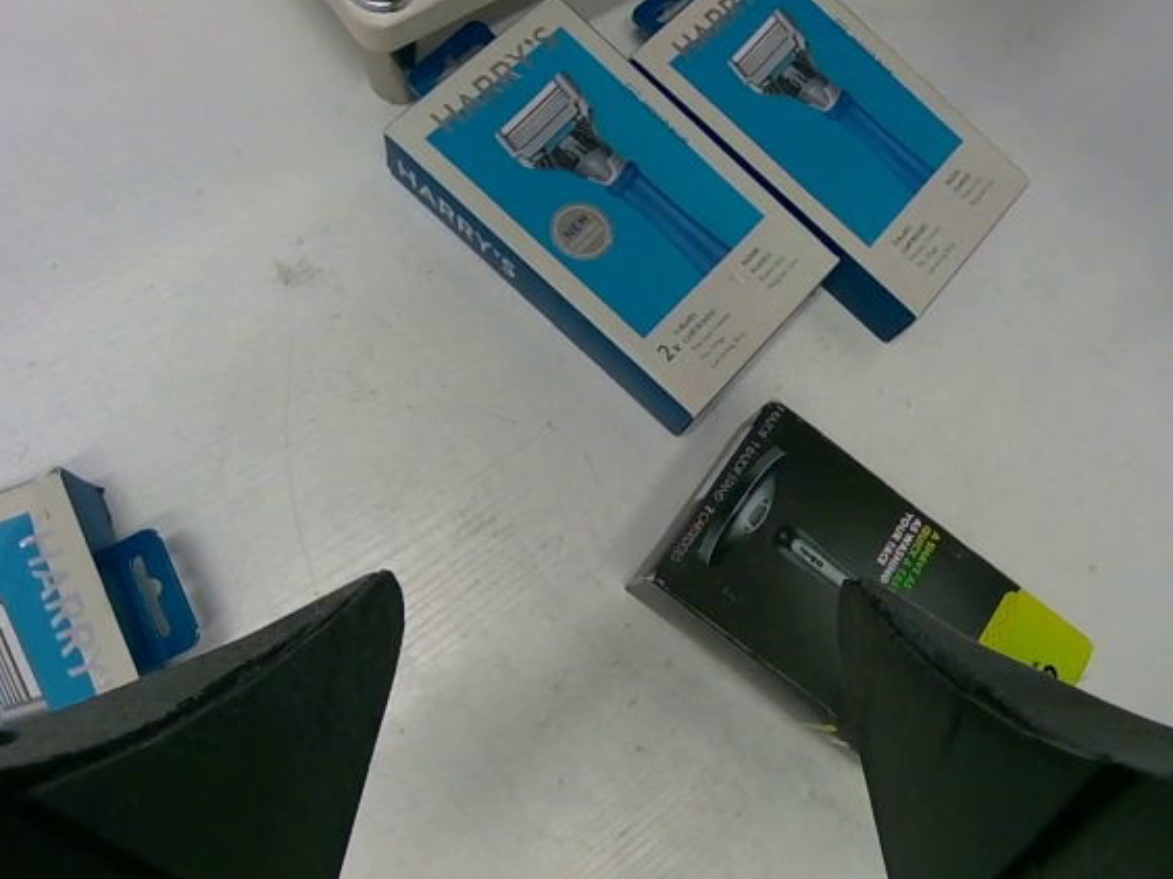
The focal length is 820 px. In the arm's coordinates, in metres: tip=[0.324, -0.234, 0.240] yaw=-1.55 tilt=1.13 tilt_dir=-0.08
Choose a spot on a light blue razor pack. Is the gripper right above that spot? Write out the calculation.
Light blue razor pack: pixel (776, 69)
Going straight down, the gripper lands at: (537, 650)
Gap right in the image ≈ 0.102 m
Gap up in the image ≈ 0.287 m
Image right, in the arm's axes = (cos(yaw), sin(yaw)) = (cos(-1.55), sin(-1.55)) = (0.021, -1.000)
Image up, in the arm's axes = (-sin(yaw), cos(yaw)) = (1.000, 0.021)
Move = gap right × image right + gap up × image up = 0.102 × (0.021, -1.000) + 0.287 × (1.000, 0.021) = (0.289, -0.096) m
Target = tip + move = (0.324, -0.234) + (0.289, -0.096) = (0.613, -0.330) m
Distance to move = √(0.289² + (-0.096)²) = 0.305 m
Lined up (within 0.02 m)? 0.305 ≥ 0.02, so no
